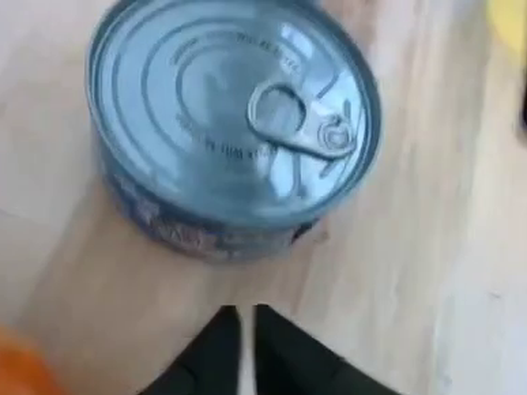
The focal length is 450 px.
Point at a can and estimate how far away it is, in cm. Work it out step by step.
Position in the image: (236, 125)
Edge pixels: (96, 130), (380, 130)
Apparent size = 380 - 96 = 284 px
Physical size: about 7.2 cm
Depth = focal length * physical size / apparent size = 450 * 7.2 / 284 = 11.4 cm
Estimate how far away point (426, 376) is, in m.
0.141
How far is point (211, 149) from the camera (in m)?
0.106
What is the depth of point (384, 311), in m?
0.145
